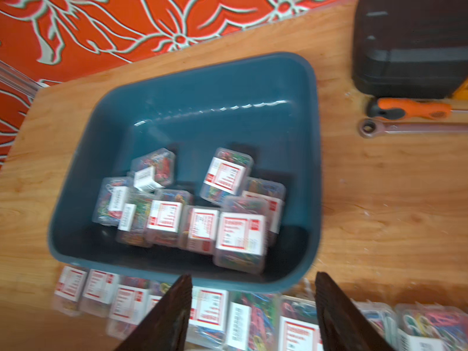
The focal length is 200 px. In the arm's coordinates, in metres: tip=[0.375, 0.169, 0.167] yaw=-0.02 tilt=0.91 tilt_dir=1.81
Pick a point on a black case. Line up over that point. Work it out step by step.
Black case: pixel (422, 42)
Going straight down, the gripper lands at: (284, 275)
Error right in the image ≈ 0.150 m
Error up in the image ≈ 0.201 m
Image right, in the arm's axes = (cos(yaw), sin(yaw)) = (cos(-0.02), sin(-0.02)) = (1.000, -0.020)
Image up, in the arm's axes = (-sin(yaw), cos(yaw)) = (0.020, 1.000)
Move = error right × image right + error up × image up = 0.150 × (1.000, -0.020) + 0.201 × (0.020, 1.000) = (0.154, 0.198) m
Goal = tip + move = (0.375, 0.169) + (0.154, 0.198) = (0.529, 0.367) m
Distance to move = √(0.154² + 0.198²) = 0.251 m
Already lined up (within 0.02 m)? 0.251 ≥ 0.02, so no
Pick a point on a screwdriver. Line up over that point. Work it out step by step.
Screwdriver: pixel (388, 109)
Going straight down, the gripper lands at: (284, 275)
Error right in the image ≈ 0.123 m
Error up in the image ≈ 0.163 m
Image right, in the arm's axes = (cos(yaw), sin(yaw)) = (cos(-0.02), sin(-0.02)) = (1.000, -0.020)
Image up, in the arm's axes = (-sin(yaw), cos(yaw)) = (0.020, 1.000)
Move = error right × image right + error up × image up = 0.123 × (1.000, -0.020) + 0.163 × (0.020, 1.000) = (0.126, 0.161) m
Goal = tip + move = (0.375, 0.169) + (0.126, 0.161) = (0.501, 0.330) m
Distance to move = √(0.126² + 0.161²) = 0.204 m
Already lined up (within 0.02 m)? 0.204 ≥ 0.02, so no
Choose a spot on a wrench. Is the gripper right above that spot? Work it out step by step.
Wrench: pixel (404, 127)
Going straight down, the gripper lands at: (284, 275)
Error right in the image ≈ 0.140 m
Error up in the image ≈ 0.149 m
Image right, in the arm's axes = (cos(yaw), sin(yaw)) = (cos(-0.02), sin(-0.02)) = (1.000, -0.020)
Image up, in the arm's axes = (-sin(yaw), cos(yaw)) = (0.020, 1.000)
Move = error right × image right + error up × image up = 0.140 × (1.000, -0.020) + 0.149 × (0.020, 1.000) = (0.143, 0.146) m
Goal = tip + move = (0.375, 0.169) + (0.143, 0.146) = (0.518, 0.315) m
Distance to move = √(0.143² + 0.146²) = 0.204 m
Lined up (within 0.02 m)? 0.204 ≥ 0.02, so no
